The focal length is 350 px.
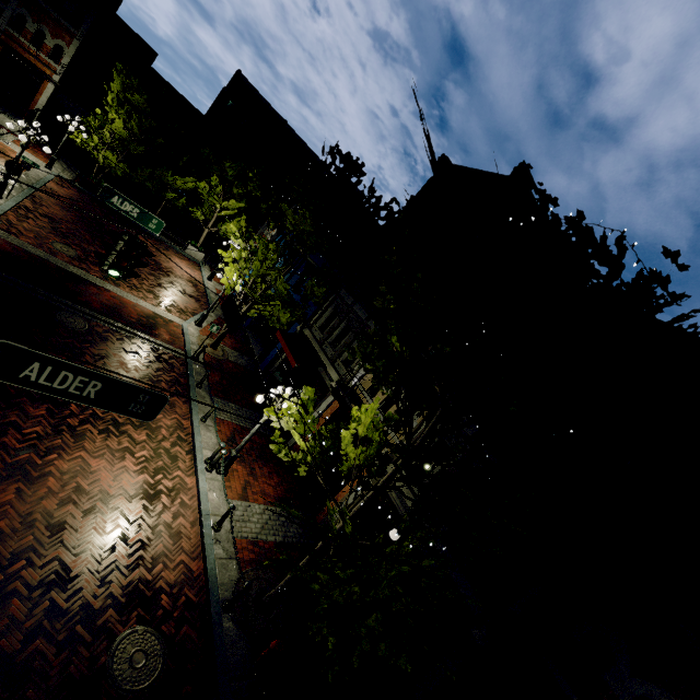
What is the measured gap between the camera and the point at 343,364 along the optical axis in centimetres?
1584

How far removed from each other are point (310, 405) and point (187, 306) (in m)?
15.7

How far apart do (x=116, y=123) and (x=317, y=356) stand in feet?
64.7

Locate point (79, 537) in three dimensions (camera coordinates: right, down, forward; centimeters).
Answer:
(-557, 386, 721)

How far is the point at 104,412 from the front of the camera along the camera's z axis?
10.1m

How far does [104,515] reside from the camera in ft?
25.9

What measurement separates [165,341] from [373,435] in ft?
36.7

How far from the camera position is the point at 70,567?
22.0 ft

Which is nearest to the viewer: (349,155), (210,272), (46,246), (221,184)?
(349,155)

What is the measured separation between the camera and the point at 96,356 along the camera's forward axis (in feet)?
38.6

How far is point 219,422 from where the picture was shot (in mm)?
13328

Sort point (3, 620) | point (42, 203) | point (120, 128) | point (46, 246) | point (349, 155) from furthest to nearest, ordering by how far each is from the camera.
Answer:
1. point (120, 128)
2. point (42, 203)
3. point (46, 246)
4. point (349, 155)
5. point (3, 620)

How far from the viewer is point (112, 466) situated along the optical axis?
8.97m

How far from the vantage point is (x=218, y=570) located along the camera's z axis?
8578 millimetres

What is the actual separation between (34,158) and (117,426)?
2176 cm

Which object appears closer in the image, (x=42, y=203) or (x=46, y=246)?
(x=46, y=246)

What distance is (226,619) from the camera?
7809 millimetres

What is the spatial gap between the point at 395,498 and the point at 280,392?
4.89 m

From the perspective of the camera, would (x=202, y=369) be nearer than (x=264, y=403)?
Yes

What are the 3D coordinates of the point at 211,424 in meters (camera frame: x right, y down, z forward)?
(-5.08, 2.75, 12.86)

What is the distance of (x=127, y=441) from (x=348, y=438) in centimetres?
627

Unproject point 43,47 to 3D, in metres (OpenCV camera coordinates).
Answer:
(-19.72, -19.44, 22.50)

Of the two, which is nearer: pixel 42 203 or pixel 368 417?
pixel 368 417
